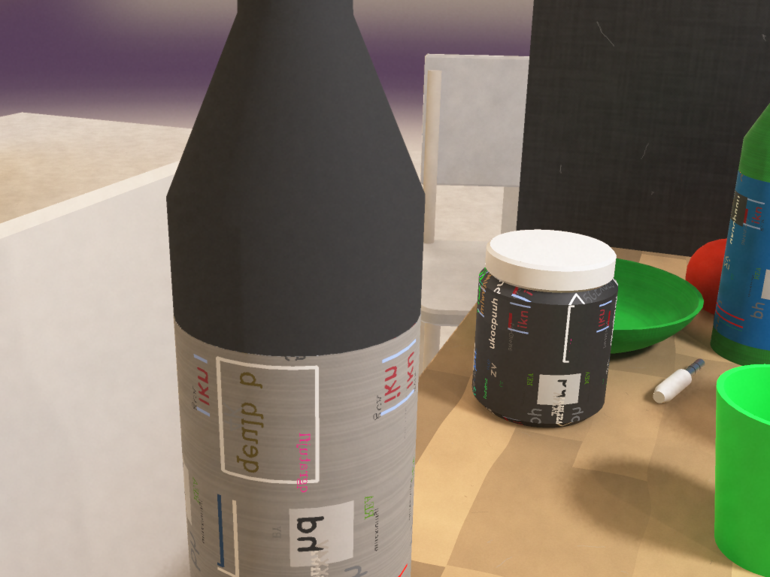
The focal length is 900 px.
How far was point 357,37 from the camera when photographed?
245 mm

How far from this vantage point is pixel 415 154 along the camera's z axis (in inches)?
196.36

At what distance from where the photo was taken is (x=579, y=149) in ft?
2.708

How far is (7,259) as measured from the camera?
1.543 ft

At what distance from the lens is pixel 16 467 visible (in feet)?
1.642

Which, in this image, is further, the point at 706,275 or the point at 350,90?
the point at 706,275

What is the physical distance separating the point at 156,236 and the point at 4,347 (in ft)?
0.477

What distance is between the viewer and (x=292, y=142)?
0.759ft

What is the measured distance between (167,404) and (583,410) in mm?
299

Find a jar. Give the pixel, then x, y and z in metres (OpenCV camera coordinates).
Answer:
[544, 327], at (0.087, 0.021, 0.487)

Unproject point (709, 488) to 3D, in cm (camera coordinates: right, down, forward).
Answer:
(16.6, 10.3, 45.9)

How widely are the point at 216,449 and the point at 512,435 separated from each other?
0.907 ft

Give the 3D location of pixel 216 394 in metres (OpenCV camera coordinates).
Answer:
(-0.048, 0.030, 0.253)

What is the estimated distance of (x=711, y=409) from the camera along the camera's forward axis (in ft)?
1.777

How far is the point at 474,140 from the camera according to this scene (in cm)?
184.0

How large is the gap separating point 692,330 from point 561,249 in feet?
0.664

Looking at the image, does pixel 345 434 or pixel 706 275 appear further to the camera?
pixel 706 275
